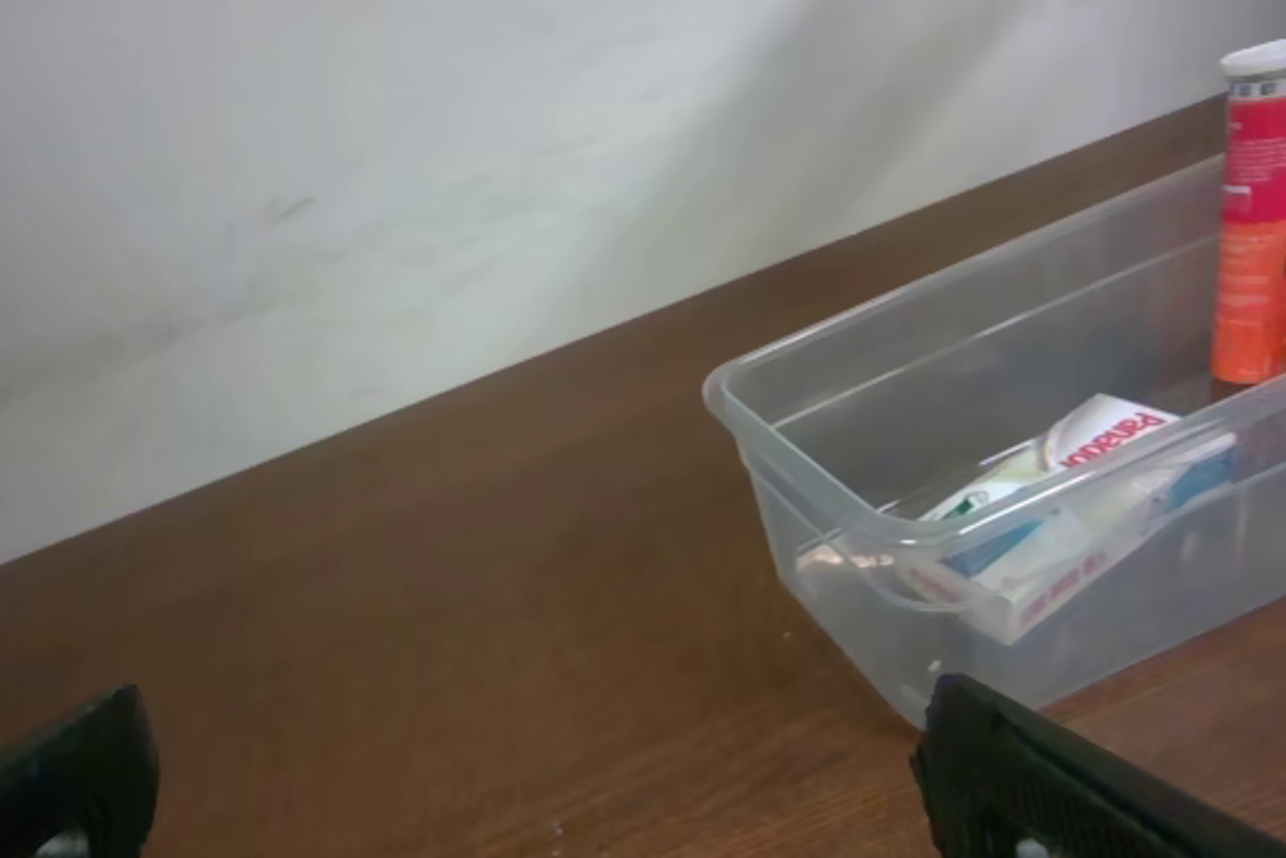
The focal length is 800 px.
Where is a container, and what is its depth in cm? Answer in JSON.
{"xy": [871, 407], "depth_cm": 33.4}
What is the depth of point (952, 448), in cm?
35.8
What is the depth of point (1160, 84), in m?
0.648
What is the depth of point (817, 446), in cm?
33.5
